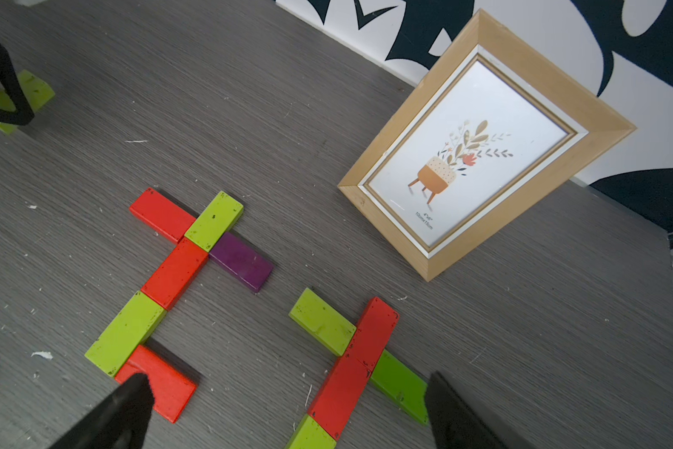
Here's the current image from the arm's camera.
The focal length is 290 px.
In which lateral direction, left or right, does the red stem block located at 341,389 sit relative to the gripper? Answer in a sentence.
Aligning the TCP with the red stem block located at 341,389 requires a shift to the right.

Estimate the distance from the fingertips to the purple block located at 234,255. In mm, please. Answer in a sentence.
From the fingertips, the distance to the purple block located at 234,255 comes to 195 mm.

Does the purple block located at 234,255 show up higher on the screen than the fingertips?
Yes.

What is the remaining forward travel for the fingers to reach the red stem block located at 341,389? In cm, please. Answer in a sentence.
The approach-axis offset between the TCP and the red stem block located at 341,389 is 10 cm.

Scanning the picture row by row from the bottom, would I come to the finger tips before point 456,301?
Yes.

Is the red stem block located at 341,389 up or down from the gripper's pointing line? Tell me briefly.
It's down.

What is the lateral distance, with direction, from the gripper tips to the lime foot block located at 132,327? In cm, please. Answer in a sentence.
Taken left-right from the claw, the lime foot block located at 132,327 is located 14 cm to the left.

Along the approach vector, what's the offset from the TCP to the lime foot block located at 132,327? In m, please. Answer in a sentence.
Looking down the gripper's axis, the fingertips are behind the lime foot block located at 132,327 by 0.12 m.

